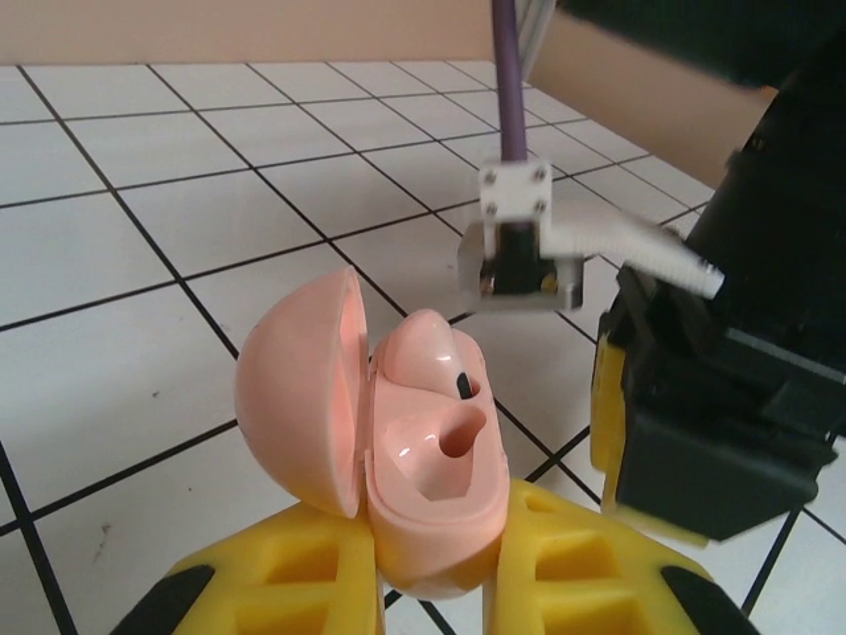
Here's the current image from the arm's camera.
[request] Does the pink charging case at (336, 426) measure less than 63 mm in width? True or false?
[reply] true
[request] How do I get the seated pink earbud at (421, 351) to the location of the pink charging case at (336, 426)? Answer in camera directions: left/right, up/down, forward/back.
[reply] left 10 mm, down 8 mm, back 20 mm
